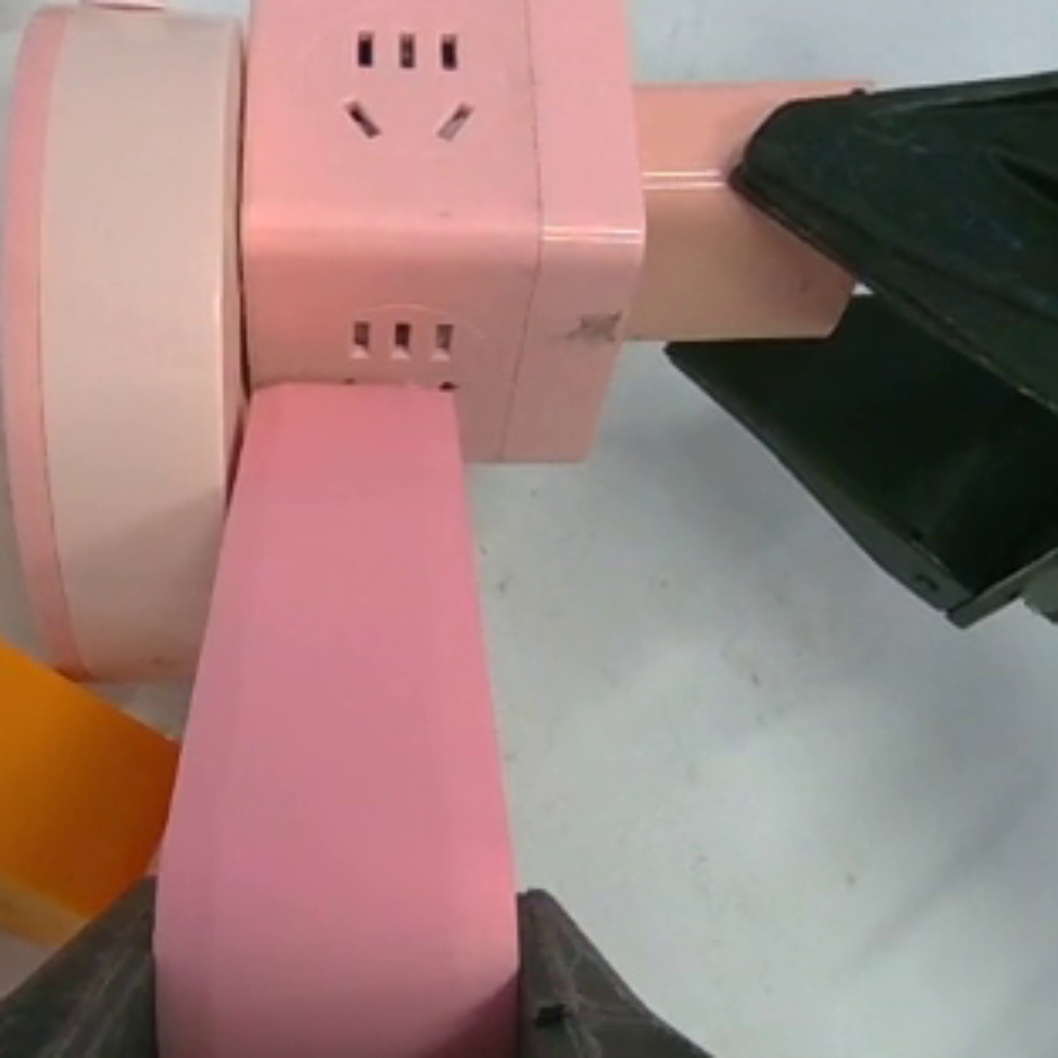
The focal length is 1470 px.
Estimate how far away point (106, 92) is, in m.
0.194
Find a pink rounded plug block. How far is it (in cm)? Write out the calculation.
Location: (126, 86)
Opposite edges: (121, 11), (121, 677)
Size in the image = 677 - 11 = 666 px
Physical size ≈ 9.2 cm
Depth = focal length × physical size / size in the image = 1470 × 9.2 / 666 = 20.3 cm
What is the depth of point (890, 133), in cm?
21.6
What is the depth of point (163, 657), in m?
0.213
